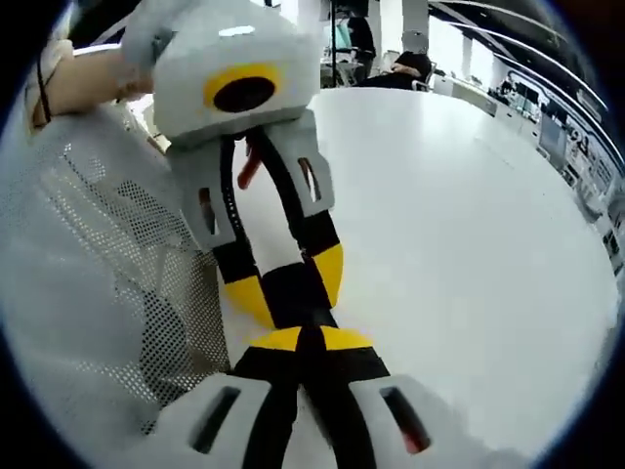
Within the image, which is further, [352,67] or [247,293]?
[352,67]

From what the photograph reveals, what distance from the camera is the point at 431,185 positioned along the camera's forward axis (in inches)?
9.14

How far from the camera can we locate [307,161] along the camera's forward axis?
116 millimetres

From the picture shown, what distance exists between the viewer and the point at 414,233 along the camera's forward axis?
0.19 metres

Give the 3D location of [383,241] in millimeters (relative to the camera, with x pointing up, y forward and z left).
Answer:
(-7, 183, -68)

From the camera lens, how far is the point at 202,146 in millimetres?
92

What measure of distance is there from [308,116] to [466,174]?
0.29 metres

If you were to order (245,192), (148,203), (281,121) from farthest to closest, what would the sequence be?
(245,192) → (148,203) → (281,121)

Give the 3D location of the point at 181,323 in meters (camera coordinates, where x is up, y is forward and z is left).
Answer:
(-0.075, 0.133, 0.108)

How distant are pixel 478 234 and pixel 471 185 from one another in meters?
0.10

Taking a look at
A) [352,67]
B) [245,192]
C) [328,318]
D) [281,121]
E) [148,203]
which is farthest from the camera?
[352,67]

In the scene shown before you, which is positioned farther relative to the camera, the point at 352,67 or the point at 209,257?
the point at 352,67

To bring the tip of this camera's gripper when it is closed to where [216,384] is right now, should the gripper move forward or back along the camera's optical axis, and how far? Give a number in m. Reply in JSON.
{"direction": "back", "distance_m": 0.079}

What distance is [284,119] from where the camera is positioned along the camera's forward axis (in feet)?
0.33

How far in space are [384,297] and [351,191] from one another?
128 mm

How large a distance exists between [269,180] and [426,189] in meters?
0.20

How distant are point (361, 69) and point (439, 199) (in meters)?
2.27

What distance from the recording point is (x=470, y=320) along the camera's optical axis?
0.407ft

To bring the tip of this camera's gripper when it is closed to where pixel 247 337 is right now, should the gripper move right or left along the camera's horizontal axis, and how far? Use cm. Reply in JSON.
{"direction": "left", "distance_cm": 5.9}

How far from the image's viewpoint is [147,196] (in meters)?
0.16

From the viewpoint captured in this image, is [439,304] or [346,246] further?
[346,246]

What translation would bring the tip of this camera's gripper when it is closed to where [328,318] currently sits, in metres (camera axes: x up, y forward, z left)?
(-0.002, 0.004, -0.001)

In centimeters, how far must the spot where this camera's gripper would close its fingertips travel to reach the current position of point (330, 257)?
4.0

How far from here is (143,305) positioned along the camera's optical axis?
117 millimetres

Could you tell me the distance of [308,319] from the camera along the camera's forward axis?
130 millimetres

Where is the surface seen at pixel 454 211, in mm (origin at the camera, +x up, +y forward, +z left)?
(27, 201, -172)

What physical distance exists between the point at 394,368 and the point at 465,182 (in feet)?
0.90
